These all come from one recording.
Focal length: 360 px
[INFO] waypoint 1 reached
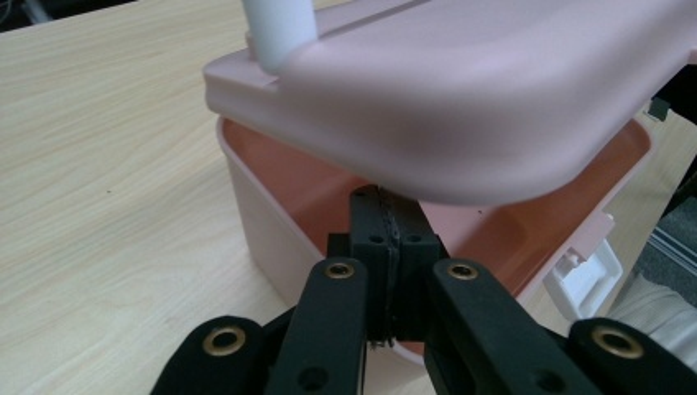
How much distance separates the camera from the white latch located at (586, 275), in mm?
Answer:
180
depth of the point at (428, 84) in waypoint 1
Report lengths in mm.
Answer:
70
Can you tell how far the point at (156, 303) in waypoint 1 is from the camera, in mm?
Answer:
240
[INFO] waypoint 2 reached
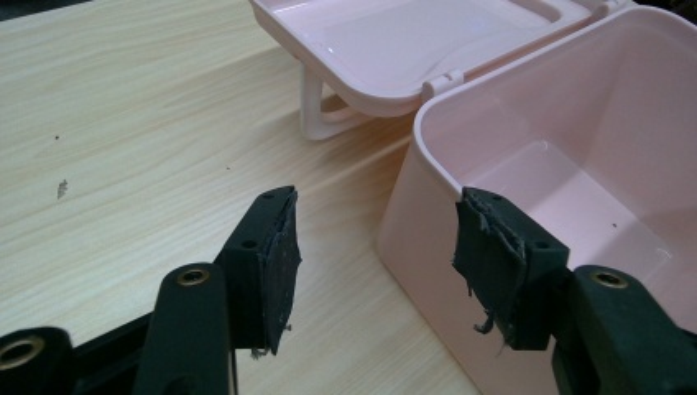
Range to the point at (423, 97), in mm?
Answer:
170
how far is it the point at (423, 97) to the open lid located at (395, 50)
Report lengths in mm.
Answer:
77
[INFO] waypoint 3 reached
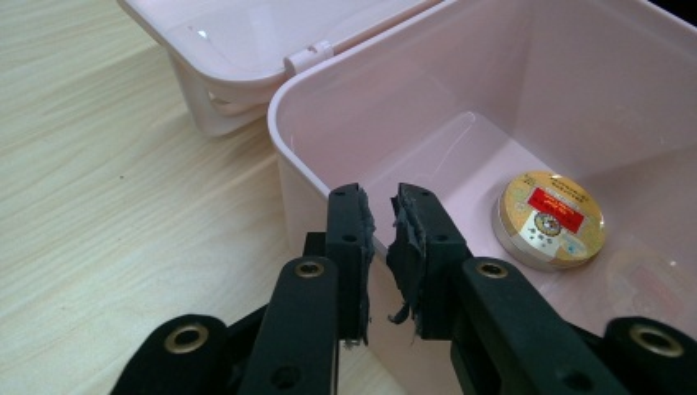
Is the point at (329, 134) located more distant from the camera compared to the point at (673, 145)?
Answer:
Nope.
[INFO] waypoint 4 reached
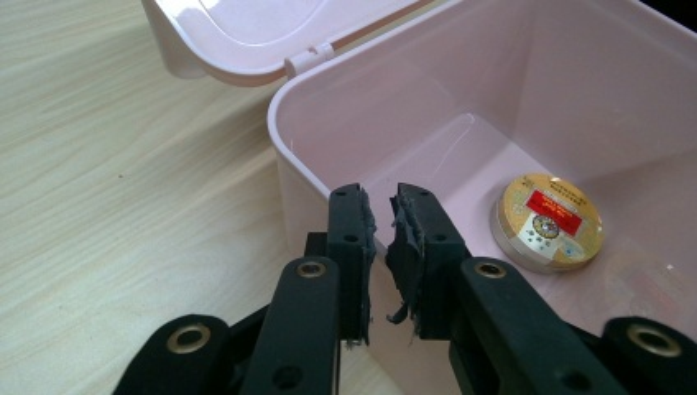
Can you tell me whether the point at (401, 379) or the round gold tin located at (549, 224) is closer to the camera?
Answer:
point at (401, 379)
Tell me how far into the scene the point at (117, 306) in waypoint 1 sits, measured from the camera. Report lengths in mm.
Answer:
236
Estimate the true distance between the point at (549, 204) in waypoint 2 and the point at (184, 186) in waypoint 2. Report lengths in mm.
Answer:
290
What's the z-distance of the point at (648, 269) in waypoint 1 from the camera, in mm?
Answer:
1062
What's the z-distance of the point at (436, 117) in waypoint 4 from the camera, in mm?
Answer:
276
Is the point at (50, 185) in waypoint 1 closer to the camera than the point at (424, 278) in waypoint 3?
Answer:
Nope.
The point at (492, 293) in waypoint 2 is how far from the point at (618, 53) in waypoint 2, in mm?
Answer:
255
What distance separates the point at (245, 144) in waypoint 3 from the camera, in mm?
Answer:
273
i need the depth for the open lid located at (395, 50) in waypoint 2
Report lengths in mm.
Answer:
231
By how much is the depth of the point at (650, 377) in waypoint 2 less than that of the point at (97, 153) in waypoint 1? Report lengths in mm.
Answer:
256
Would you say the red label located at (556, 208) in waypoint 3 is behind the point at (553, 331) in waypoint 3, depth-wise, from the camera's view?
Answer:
Yep.
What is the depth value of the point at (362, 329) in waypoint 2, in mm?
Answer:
230
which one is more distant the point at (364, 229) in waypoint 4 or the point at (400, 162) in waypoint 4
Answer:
point at (400, 162) in waypoint 4
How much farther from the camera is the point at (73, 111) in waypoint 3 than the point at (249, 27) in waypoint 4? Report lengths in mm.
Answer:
77
